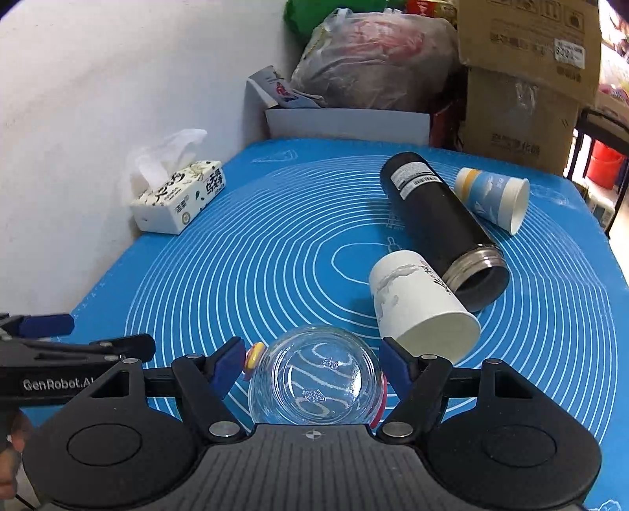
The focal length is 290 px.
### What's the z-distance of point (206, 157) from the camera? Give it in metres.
0.498 metres

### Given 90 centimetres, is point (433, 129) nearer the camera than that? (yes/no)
Yes

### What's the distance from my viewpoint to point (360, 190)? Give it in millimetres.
392 millimetres

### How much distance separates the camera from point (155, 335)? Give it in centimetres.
25.1 centimetres

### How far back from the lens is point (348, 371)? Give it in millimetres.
131 millimetres

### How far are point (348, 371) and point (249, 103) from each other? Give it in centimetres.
62.9 centimetres

